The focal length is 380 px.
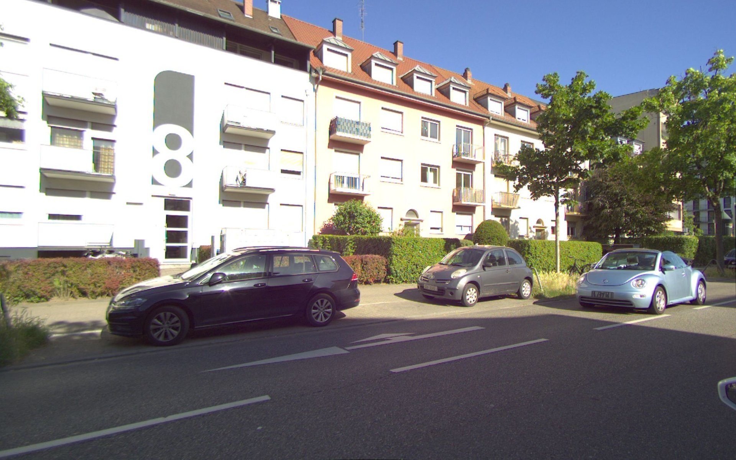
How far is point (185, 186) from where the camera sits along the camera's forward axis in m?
17.3

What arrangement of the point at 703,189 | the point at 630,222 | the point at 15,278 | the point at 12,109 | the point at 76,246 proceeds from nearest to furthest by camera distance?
the point at 12,109, the point at 15,278, the point at 76,246, the point at 703,189, the point at 630,222

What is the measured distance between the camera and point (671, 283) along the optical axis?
9003 mm

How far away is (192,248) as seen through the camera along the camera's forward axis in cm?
1752

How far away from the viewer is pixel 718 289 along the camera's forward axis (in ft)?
41.5

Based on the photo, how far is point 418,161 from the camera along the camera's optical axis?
81.2 ft

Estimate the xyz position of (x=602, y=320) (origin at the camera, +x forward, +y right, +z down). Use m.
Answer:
(7.49, 4.59, 1.68)

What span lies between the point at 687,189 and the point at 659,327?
20189 mm

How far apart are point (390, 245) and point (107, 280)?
8655mm

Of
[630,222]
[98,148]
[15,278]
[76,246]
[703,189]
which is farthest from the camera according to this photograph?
[630,222]

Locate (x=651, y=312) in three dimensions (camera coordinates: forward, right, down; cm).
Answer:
(841, 626, 172)

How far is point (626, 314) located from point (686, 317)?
1060mm

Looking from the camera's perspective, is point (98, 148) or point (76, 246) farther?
point (98, 148)

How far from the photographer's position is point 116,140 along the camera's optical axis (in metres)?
16.0

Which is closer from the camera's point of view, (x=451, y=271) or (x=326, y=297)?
(x=326, y=297)

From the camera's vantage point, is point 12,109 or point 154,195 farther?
point 154,195

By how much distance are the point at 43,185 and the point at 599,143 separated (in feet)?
66.0

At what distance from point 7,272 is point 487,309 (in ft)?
36.4

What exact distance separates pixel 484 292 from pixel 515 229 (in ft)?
70.1

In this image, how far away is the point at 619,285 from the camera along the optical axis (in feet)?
28.8

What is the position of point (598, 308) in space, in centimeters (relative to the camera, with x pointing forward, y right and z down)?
(895, 541, 173)

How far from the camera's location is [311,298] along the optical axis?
725cm

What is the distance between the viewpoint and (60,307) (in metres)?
8.85
